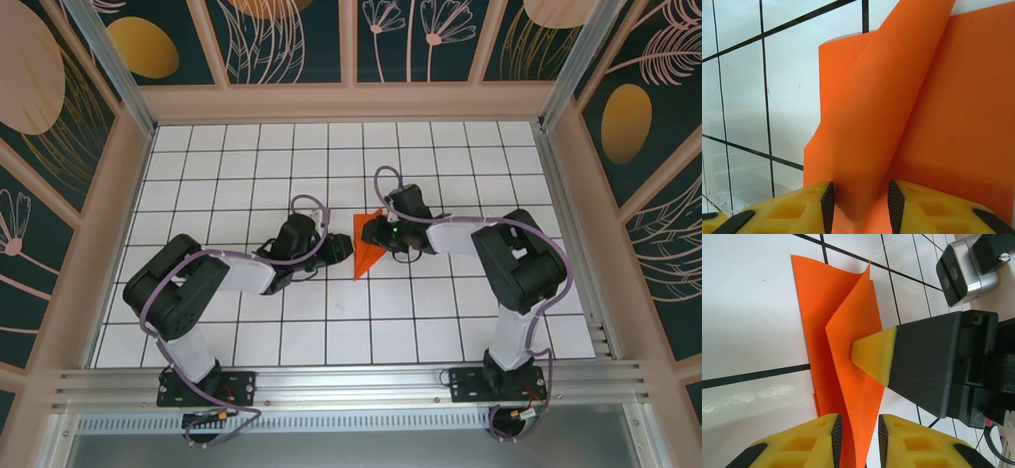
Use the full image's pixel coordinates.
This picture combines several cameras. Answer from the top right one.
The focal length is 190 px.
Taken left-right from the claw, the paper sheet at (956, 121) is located 0.036 metres to the right.
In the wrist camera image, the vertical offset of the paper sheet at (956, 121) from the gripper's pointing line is 0.038 metres up.
